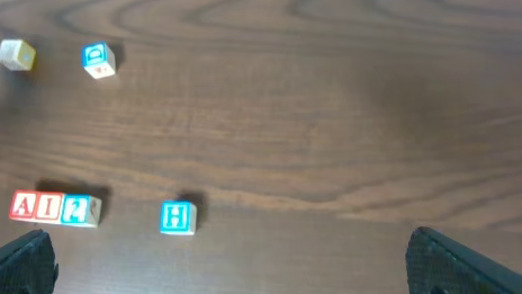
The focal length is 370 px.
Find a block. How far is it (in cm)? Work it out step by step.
Position in the image: (177, 210)
Edges: (160, 216), (196, 219)
Size in the image = sqrt((196 - 160)**2 + (219 - 216)**2) = 36 px
Actual size ~ 3.6 cm
Depth = focal length * actual size / size in the image = 370 * 3.6 / 36 = 37.0 cm
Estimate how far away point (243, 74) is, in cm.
44.6
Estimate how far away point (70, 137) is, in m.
0.45
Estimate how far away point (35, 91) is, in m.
0.48
